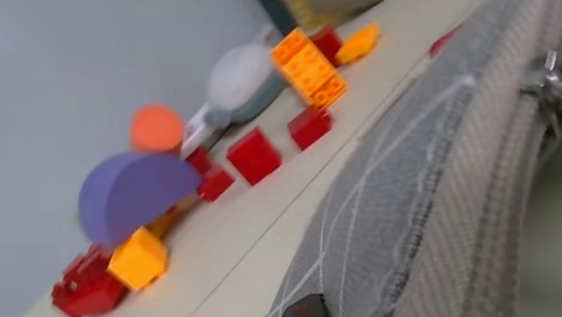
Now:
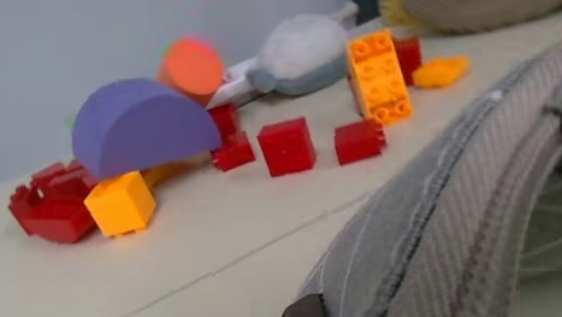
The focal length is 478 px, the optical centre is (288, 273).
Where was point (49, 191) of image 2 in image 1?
[80, 277]
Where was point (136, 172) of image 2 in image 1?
[142, 228]
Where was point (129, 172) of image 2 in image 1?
[136, 231]
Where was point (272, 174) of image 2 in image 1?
[251, 184]
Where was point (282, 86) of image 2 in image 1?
[236, 115]
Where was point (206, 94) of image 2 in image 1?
[175, 146]
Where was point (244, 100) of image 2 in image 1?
[212, 142]
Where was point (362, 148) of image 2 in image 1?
[314, 129]
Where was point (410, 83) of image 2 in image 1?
[339, 64]
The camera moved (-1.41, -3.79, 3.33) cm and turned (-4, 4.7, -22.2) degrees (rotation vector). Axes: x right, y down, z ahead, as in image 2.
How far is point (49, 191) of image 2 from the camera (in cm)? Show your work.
Match in image 1: (80, 277)
Lens distortion: small
Without the rotation = (80, 277) rotated by (4, -4.7, 22.2) degrees = (52, 153)
Parallax in y = 153 − 191 = -38 px
Pixels from centre = 153 − 273 = -120 px
Depth = (focal length × move down − pixels from centre × move ahead) / parallax = (478 × (-3.79) − (-120) × 3.33) / (-38) = (-1811.62 − (-399.6)) / (-38) = -1412.02 / (-38) = 37.2 cm
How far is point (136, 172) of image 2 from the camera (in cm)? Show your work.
Match in image 1: (142, 228)
Lens distortion: small
Without the rotation = (142, 228) rotated by (4, -4.7, 22.2) degrees = (133, 131)
Parallax in y = 131 − 172 = -41 px
Pixels from centre = 131 − 273 = -142 px
Depth = (focal length × move down − pixels from centre × move ahead) / parallax = (478 × (-3.79) − (-142) × 3.33) / (-41) = (-1811.62 − (-472.86)) / (-41) = -1338.76 / (-41) = 32.7 cm
